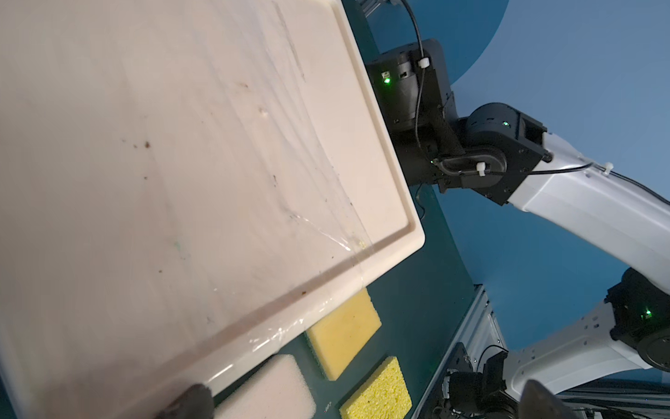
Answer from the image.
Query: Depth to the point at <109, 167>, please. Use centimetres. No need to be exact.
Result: 10 cm
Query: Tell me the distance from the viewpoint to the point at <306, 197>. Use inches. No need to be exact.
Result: 6 in
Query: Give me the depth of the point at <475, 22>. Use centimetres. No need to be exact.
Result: 59 cm
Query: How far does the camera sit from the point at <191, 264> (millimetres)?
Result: 109 mm
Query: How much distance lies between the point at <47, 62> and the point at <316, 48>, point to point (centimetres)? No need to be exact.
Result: 12 cm
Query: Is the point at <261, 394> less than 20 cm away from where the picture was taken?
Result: no
